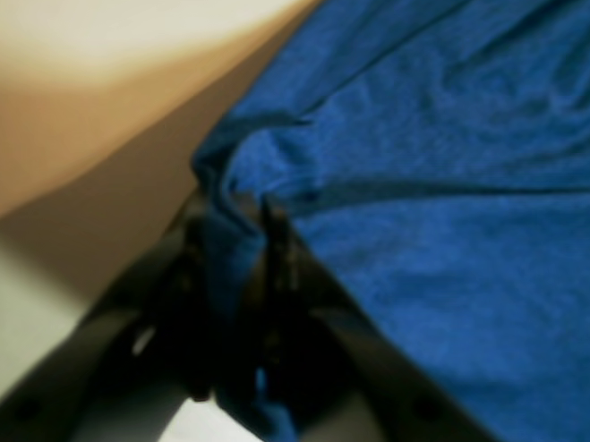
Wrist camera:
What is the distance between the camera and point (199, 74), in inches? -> 7.5
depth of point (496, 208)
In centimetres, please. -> 19.7
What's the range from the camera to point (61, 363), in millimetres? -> 65
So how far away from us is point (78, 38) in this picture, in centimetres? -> 17.2
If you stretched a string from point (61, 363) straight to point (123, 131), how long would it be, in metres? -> 0.125
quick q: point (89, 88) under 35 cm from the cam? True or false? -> true
